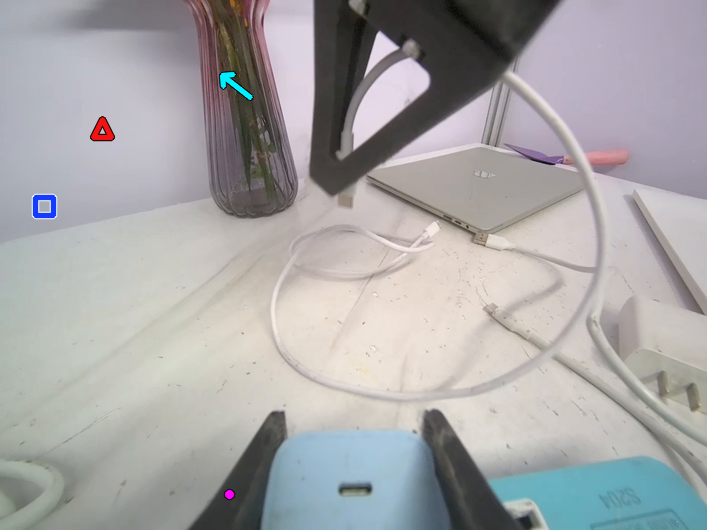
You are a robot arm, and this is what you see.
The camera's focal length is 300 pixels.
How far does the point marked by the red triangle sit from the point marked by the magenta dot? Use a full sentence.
The Euclidean distance from the point marked by the magenta dot to the point marked by the red triangle measures 419 millimetres.

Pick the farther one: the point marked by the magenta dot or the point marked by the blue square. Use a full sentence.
As for the point marked by the magenta dot and the point marked by the blue square, the farther away is the point marked by the blue square.

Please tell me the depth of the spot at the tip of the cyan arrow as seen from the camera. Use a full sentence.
The estimated depth of the spot at the tip of the cyan arrow from the camera is 301 millimetres.

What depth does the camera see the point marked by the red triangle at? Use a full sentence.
The point marked by the red triangle lies at roughly 337 millimetres from the camera.

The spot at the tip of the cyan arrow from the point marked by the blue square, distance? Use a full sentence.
Going straight from the spot at the tip of the cyan arrow to the point marked by the blue square covers 245 millimetres.

